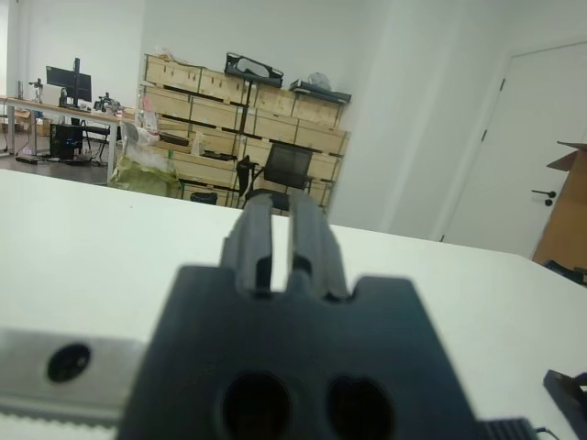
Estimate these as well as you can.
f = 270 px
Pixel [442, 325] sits 327 millimetres from the camera.
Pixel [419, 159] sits 2340 millimetres from the camera.
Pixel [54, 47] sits 3077 millimetres from the camera.
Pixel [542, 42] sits 1740 millimetres from the camera.
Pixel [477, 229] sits 2045 millimetres from the camera.
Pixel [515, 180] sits 1816 millimetres from the camera.
